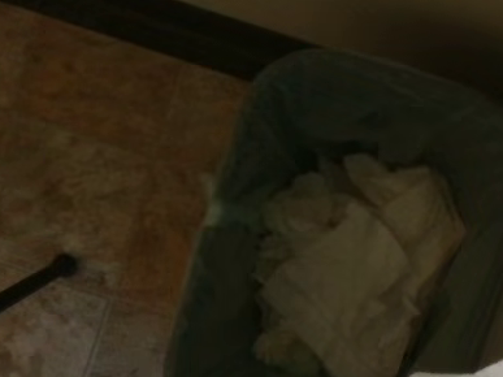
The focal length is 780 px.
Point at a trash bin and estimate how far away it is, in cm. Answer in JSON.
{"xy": [330, 104], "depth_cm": 72.7}
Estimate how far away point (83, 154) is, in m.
1.081
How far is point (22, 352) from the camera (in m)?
1.090
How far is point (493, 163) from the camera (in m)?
0.720
